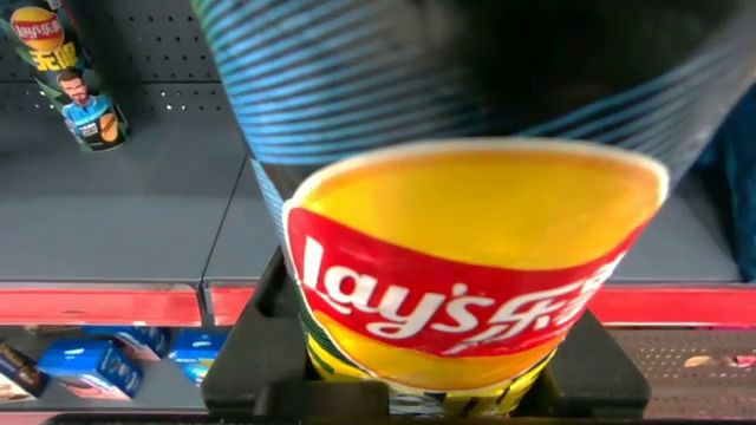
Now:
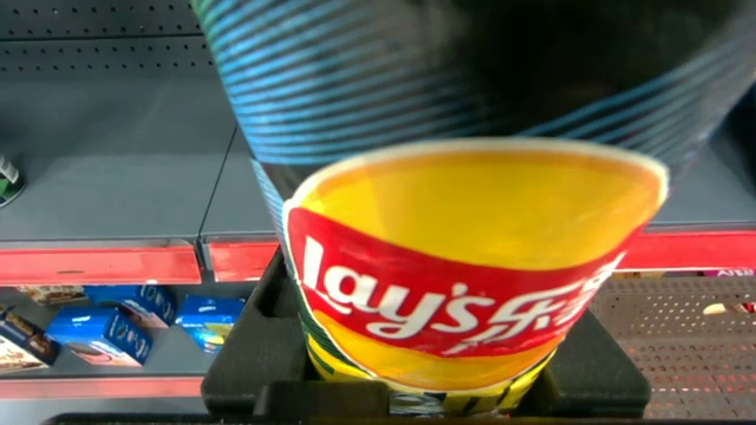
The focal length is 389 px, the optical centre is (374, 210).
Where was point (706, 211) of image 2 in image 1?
[683, 270]
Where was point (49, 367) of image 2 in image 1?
[35, 400]
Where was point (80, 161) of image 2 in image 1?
[90, 201]
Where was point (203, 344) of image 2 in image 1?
[195, 378]
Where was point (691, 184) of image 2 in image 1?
[669, 243]
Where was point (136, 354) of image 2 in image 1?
[126, 388]
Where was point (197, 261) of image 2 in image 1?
[199, 304]
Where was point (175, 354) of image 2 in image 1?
[165, 388]
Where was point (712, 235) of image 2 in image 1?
[689, 293]
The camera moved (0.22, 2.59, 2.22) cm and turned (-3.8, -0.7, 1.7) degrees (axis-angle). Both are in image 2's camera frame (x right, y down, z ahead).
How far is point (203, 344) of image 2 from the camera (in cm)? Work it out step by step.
Match in image 1: (195, 378)
Lens distortion: small
Without the rotation = (195, 378) rotated by (3.8, 0.7, -1.7) degrees = (210, 352)
Shift in y = 352 − 344 = 8 px, too small to triangulate
Estimated depth ≈ 69.9 cm
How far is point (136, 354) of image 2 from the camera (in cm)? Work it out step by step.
Match in image 1: (126, 388)
Lens distortion: small
Without the rotation = (126, 388) rotated by (3.8, 0.7, -1.7) degrees = (144, 363)
Shift in y = 363 − 354 = 9 px, too small to triangulate
Estimated depth ≈ 71.3 cm
